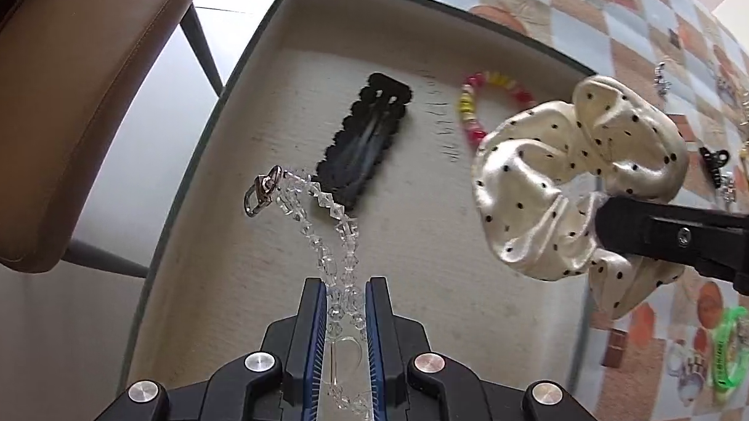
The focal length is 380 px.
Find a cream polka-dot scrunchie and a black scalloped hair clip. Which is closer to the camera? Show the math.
Cream polka-dot scrunchie: pixel (558, 172), depth ≈ 13.1 cm
Black scalloped hair clip: pixel (368, 135), depth ≈ 20.4 cm
Depths: 13.1 < 20.4
Closer to the camera: cream polka-dot scrunchie
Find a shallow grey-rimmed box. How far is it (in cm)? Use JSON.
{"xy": [281, 12], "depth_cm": 20.7}
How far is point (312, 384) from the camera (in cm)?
7.4
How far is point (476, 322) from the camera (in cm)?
18.6
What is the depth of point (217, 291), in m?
0.18
